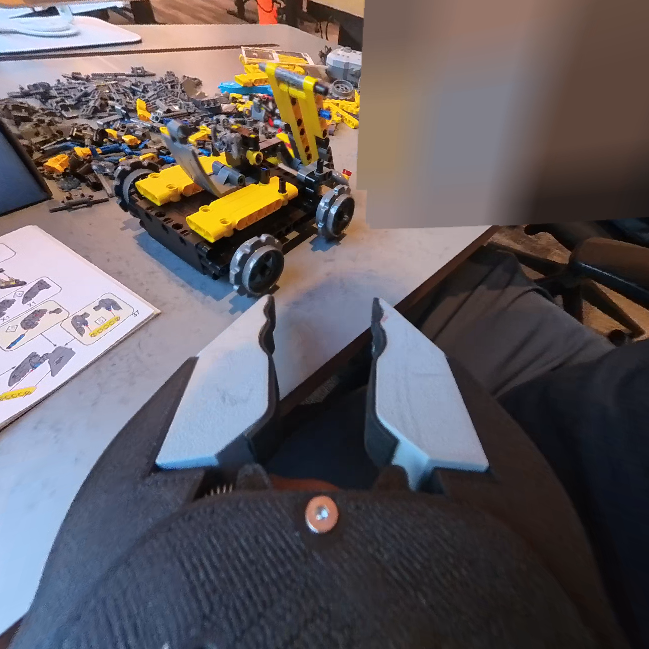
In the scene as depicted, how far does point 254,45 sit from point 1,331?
693 millimetres

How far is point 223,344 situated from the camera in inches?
3.83

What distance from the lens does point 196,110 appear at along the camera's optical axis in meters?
0.31

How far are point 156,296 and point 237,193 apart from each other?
0.08m

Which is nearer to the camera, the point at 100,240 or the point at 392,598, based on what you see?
the point at 392,598

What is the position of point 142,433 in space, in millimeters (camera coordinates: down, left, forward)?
(27, 45, 68)

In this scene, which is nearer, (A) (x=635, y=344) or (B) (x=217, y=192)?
(B) (x=217, y=192)

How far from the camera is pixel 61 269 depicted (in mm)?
170

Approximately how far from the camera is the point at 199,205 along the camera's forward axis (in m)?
0.17

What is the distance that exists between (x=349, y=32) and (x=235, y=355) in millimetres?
873

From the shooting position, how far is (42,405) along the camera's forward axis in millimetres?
126

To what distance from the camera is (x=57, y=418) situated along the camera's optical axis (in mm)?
123

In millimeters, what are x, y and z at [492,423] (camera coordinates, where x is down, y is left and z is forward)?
(26, -44, 71)

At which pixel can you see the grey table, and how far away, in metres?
(105, 386), 0.134 metres

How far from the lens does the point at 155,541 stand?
0.05 meters

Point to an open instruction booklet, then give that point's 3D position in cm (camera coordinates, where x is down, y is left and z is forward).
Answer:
[52,323], at (-0.1, 14.9, 14.9)

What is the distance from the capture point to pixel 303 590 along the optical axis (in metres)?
0.04

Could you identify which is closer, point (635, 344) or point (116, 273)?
point (116, 273)

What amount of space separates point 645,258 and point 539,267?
0.95m
